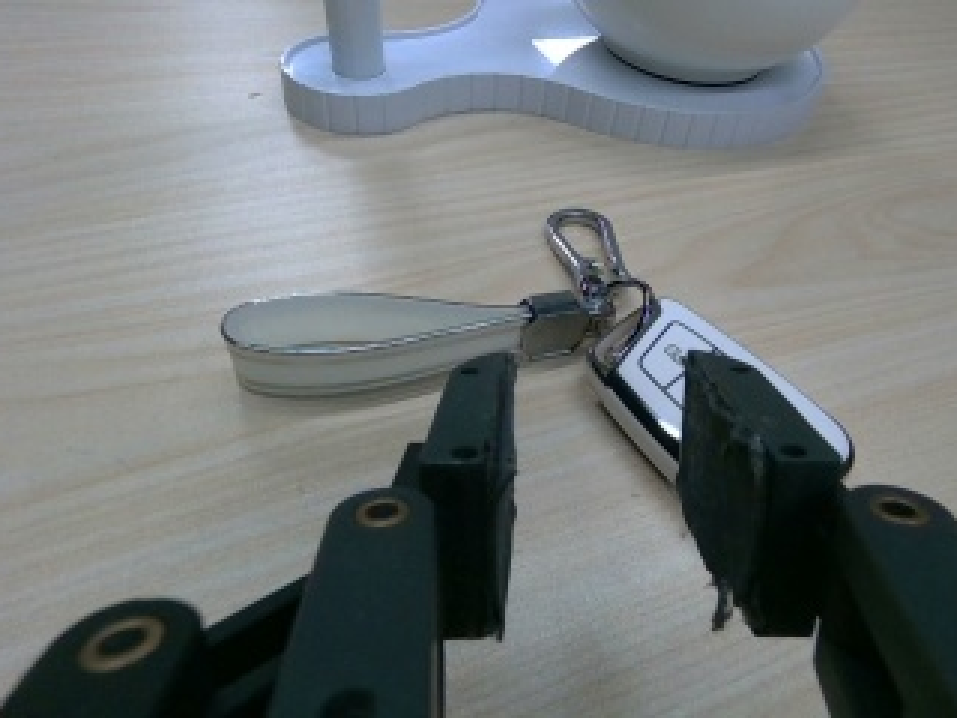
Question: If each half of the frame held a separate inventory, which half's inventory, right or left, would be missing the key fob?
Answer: left

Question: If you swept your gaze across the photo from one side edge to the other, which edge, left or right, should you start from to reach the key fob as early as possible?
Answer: right

